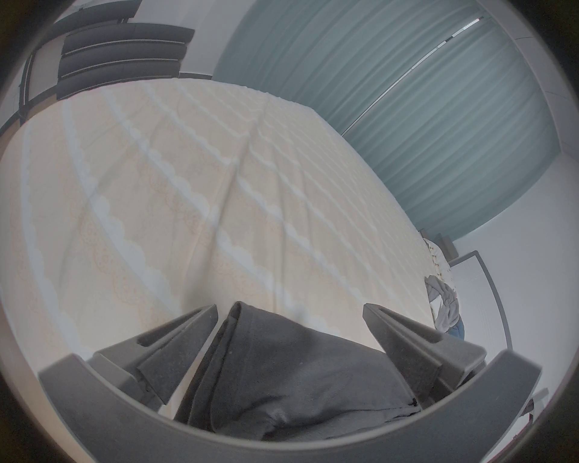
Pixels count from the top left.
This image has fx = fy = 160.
> Is point x=262, y=285 less than 32 centimeters from the camera? (yes/no)
yes
> Which is the far one, point x=414, y=284 or point x=430, y=254?
point x=430, y=254
> How far does point x=187, y=325 lie from the point of view of this shot?
approximately 6.2 centimeters
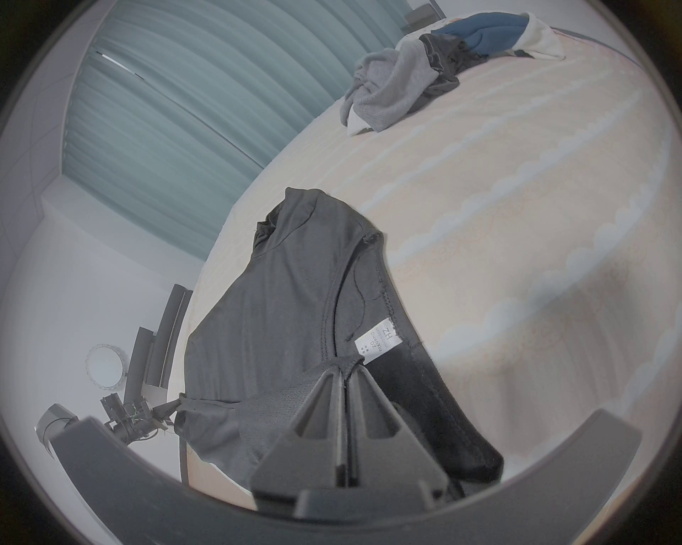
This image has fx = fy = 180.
> Is point x=261, y=311 less than 34 centimeters from the camera? (yes/no)
yes
> Which is the far one, point x=509, y=261 or point x=453, y=244?
point x=453, y=244
> How far does point x=174, y=276 lie from the point of view of this shot?
approximately 176.0 centimeters
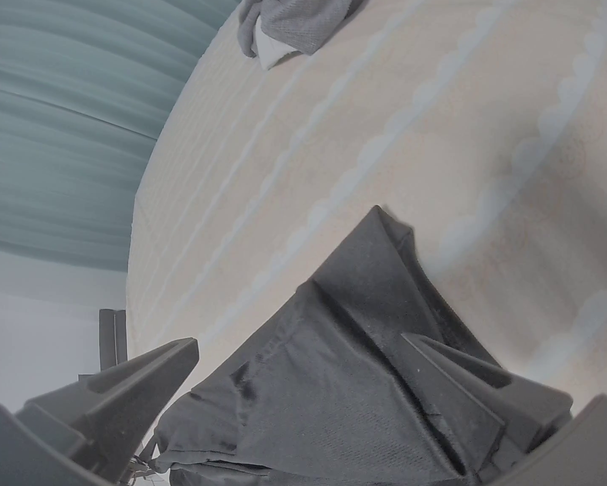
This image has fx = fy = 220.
> Is point x=117, y=228 less than 80 centimeters from the camera? (yes/no)
no
> Which is the far one, point x=151, y=365 or point x=163, y=241?
point x=163, y=241
> How far does point x=360, y=83 lie from the point of view of this shot?
approximately 15.2 centimeters
